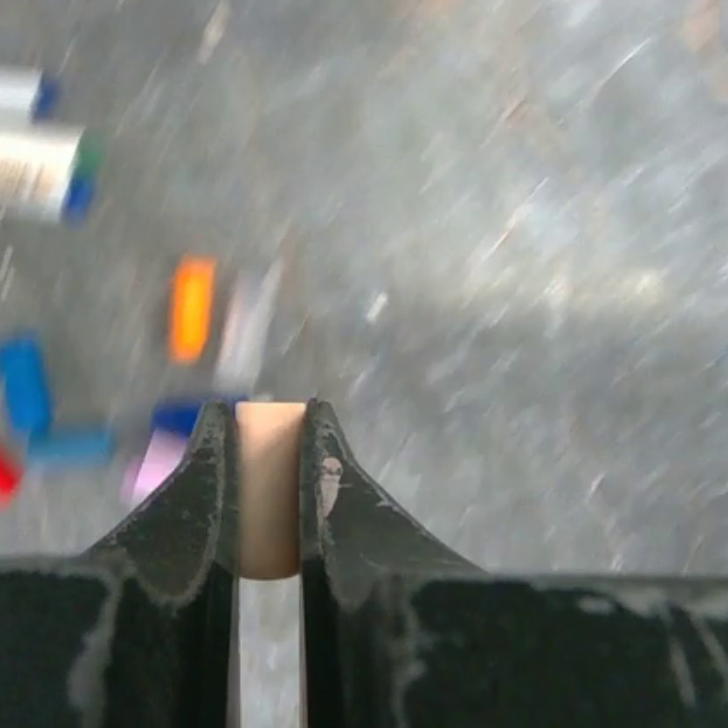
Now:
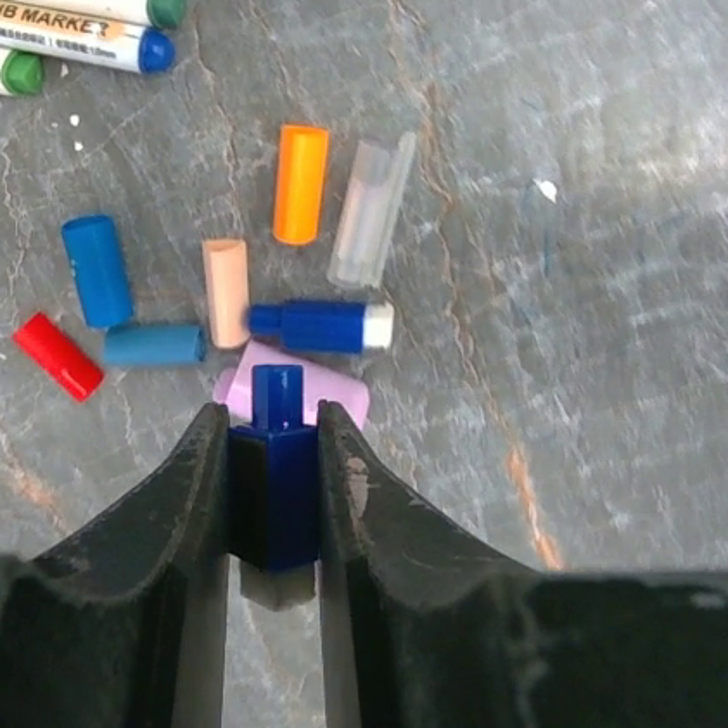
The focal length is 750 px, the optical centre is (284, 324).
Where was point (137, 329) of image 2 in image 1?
[56, 429]
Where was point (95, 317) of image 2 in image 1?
[21, 419]
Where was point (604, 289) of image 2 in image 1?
[426, 377]
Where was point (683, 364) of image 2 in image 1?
[489, 432]
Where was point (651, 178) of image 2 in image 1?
[448, 298]
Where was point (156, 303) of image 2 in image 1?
[72, 409]
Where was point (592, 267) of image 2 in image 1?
[416, 361]
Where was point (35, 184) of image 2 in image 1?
out of view
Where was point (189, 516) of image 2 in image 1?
on the gripper
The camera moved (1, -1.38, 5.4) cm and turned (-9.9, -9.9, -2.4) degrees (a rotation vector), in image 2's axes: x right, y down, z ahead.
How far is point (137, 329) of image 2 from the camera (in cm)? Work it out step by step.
In image 1: (56, 429)
Lens distortion: small
With the camera's turn undone = (56, 429) rotated by (9.9, 9.9, 2.4) degrees = (192, 290)
Disparity in x = 192 - 137 = 55 px
Pixels from centre = 192 - 284 = -92 px
Depth = (focal length × move right - pixels from centre × move ahead) / disparity = (750 × 1 - (-92) × 5.4) / 55 = (750 - (-496.8)) / 55 = 1246.8 / 55 = 22.7 cm
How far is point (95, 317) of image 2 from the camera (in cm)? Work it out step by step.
In image 1: (21, 419)
Lens distortion: small
With the camera's turn undone = (21, 419) rotated by (9.9, 9.9, 2.4) degrees = (160, 279)
Disparity in x = 160 - 95 = 65 px
Pixels from centre = 160 - 284 = -124 px
Depth = (focal length × move right - pixels from centre × move ahead) / disparity = (750 × 1 - (-124) × 5.4) / 65 = (750 - (-669.6)) / 65 = 1419.6 / 65 = 21.8 cm
